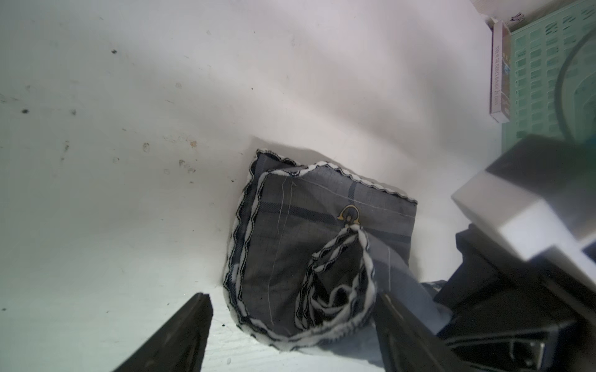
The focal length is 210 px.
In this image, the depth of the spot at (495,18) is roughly 16 inches.
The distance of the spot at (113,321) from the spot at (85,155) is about 4 inches.
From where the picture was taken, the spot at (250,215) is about 6 inches away.
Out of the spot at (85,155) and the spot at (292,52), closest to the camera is the spot at (85,155).
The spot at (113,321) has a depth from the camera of 5 inches.
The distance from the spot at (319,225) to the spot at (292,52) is 6 inches.
